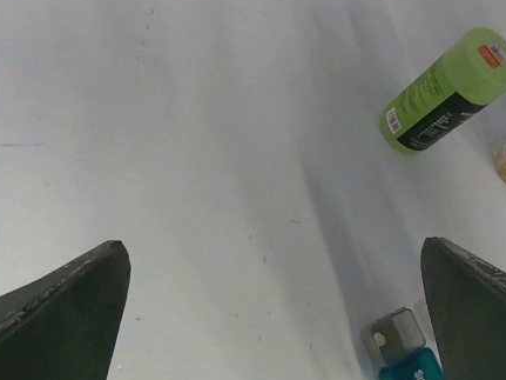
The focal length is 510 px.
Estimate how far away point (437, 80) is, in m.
0.363
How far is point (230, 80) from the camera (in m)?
0.381
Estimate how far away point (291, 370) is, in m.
0.312
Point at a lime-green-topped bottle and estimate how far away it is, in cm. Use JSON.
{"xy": [474, 72], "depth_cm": 34.0}
